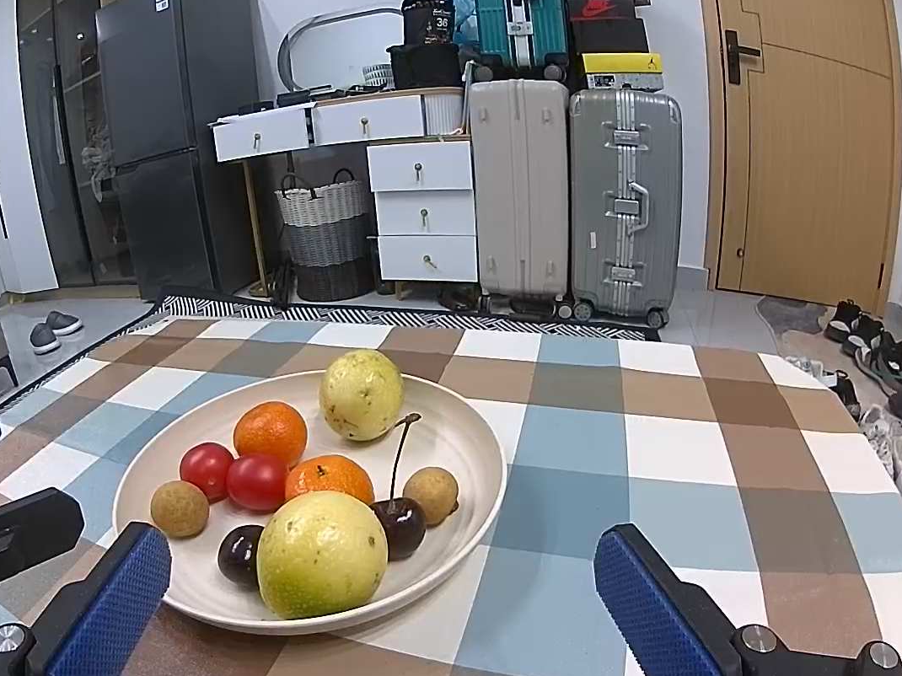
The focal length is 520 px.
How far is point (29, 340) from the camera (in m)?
2.45
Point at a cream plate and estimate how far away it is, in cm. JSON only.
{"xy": [453, 436], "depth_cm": 31.6}
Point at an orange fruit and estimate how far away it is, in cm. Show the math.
Position in the image: (271, 428)
Edge pixels: (237, 423), (306, 439)
Apparent span = sqrt((306 - 237)**2 + (439 - 423)**2) = 71 px
Physical span ~ 4.2 cm
Distance = focal length * physical span / apparent span = 520 * 4.2 / 71 = 30.8 cm
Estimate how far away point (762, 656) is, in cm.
5.6
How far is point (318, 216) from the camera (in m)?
2.13
